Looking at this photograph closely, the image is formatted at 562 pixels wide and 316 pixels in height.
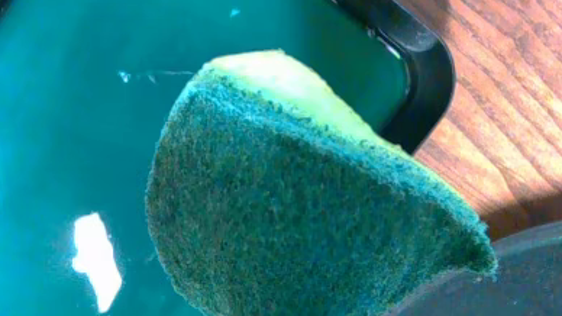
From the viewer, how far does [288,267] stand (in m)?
0.075

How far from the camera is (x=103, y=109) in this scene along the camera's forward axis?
0.227m

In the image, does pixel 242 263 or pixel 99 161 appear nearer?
pixel 242 263

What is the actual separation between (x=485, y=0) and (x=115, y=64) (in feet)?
0.601

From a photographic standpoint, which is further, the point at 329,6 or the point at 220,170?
the point at 329,6

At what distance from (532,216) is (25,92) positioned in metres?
0.271

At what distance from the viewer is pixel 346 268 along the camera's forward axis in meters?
0.075

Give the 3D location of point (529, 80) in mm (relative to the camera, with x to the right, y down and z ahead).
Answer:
(129, -40, 249)

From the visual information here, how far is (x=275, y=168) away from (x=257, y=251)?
1.4 centimetres

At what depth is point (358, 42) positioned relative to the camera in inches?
9.13

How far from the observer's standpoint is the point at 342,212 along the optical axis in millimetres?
74

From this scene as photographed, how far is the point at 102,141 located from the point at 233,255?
0.565ft

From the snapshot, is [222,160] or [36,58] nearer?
[222,160]

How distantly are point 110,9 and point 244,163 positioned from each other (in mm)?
174

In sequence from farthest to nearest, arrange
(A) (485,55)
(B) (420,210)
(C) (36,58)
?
(A) (485,55) → (C) (36,58) → (B) (420,210)

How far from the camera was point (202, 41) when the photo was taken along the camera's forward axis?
226 millimetres

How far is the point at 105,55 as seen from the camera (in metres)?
0.223

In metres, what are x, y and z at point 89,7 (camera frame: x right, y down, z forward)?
(-0.087, -0.068, 0.219)

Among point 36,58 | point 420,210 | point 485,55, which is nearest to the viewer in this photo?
point 420,210

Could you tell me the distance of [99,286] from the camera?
0.789 ft

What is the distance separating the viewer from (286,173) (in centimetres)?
7.5

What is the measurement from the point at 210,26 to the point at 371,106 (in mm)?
87

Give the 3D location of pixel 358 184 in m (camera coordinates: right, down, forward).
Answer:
(0.012, 0.004, 0.074)
